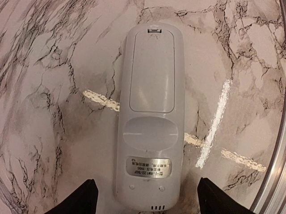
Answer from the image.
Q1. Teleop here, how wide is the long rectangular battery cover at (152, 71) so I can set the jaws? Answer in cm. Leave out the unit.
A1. 2.7

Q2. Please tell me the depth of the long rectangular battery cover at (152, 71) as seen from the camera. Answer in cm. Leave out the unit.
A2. 9.3

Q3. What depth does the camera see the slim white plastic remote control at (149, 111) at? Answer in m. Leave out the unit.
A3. 0.090

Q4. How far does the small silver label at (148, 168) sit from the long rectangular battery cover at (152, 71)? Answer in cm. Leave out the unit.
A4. 6.0

